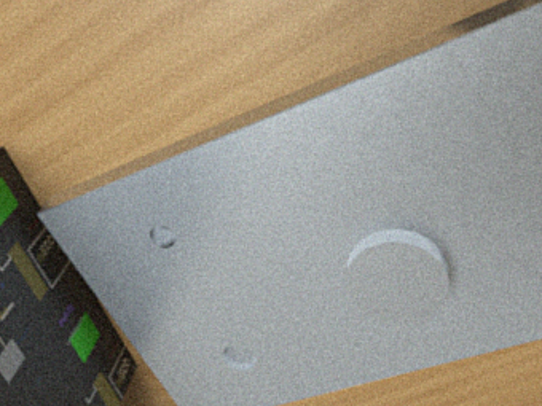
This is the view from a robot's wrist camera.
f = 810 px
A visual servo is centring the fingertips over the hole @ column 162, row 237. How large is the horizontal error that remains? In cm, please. 8.8 centimeters
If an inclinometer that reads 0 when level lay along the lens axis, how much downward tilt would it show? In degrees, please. 57°
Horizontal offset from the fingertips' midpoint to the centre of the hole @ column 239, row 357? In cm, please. 11.4 centimeters
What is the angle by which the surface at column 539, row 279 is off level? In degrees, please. 0°
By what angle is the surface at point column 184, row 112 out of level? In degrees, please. 0°
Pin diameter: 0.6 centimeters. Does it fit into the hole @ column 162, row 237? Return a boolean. true
